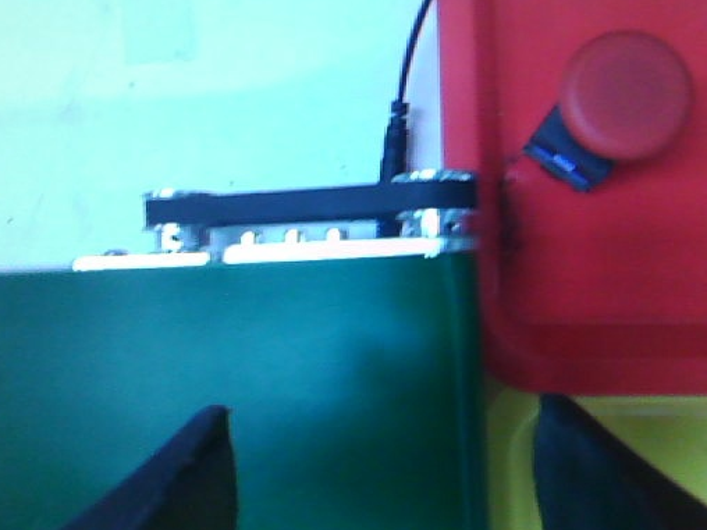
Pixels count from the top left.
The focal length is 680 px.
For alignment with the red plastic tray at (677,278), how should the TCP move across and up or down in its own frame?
right: 4.4 in, then down: 1.1 in

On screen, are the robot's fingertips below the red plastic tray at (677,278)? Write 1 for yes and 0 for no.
1

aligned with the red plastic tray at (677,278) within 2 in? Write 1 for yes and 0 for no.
0

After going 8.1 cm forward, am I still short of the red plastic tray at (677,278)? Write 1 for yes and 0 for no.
1

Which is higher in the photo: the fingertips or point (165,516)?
the fingertips

